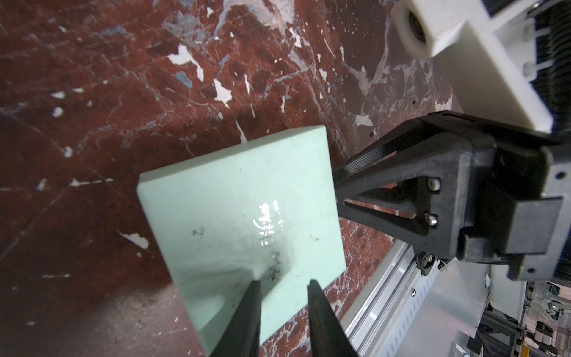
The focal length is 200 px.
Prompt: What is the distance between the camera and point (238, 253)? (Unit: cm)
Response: 9.0

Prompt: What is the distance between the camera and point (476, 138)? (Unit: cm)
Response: 9.6

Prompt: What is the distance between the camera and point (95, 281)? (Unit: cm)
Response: 9.1

